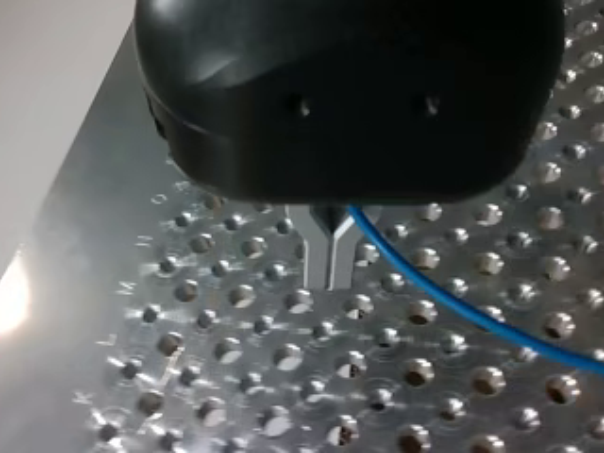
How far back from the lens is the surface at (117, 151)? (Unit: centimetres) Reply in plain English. The camera is separated from the surface at (117, 151) by 24.3 cm.
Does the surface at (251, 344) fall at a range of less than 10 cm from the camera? No
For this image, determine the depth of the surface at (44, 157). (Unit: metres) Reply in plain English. In camera coordinates, the surface at (44, 157) has a depth of 0.254 m.
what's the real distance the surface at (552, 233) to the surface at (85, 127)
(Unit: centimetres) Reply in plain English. The segment joining the surface at (552, 233) and the surface at (85, 127) has a length of 19.5 cm.
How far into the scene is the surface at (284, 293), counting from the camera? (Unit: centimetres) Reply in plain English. Along the camera's viewing axis, the surface at (284, 293) is 19.4 cm out.
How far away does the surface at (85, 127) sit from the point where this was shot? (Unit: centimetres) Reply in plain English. In this image, the depth of the surface at (85, 127) is roughly 25.4 cm.
